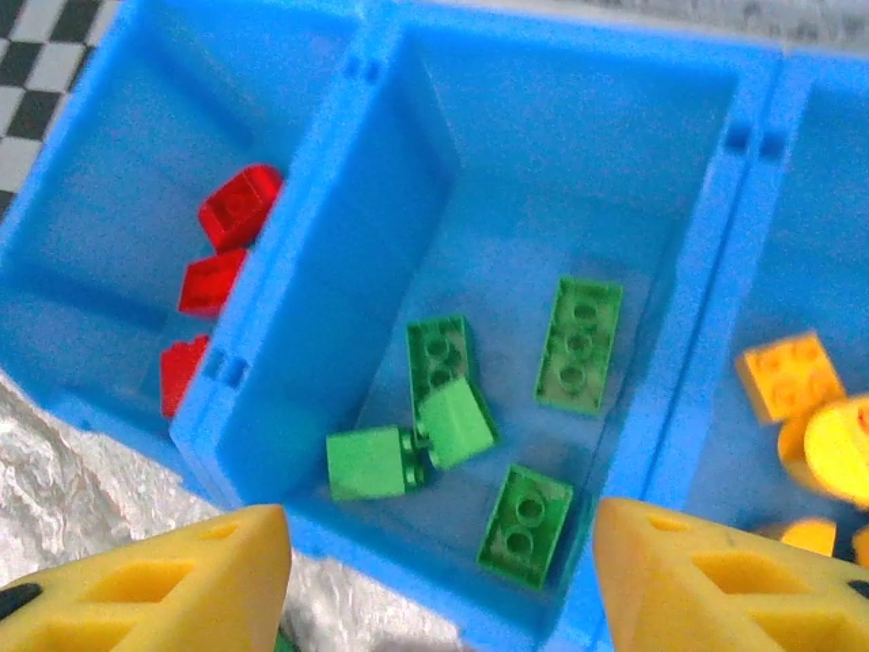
**Question:** If you had to point to where the green brick at (575, 366) isn't, would you point right or left of centre?
**Answer:** Left.

**Question:** If you read the photo like a line of English text, does the small red lego at (234, 213) come after or before the middle?
**Answer:** Before.

**Question:** Which direction, as seen by the camera, would carry the small red lego at (234, 213) toward the green brick at (575, 366) rather than away from it: left or right?
**Answer:** Right.

**Question:** If you rotated this photo by 180 degrees, would the small red lego at (234, 213) be the lower of the two, compared with the green brick at (575, 366)?
**Answer:** Yes.

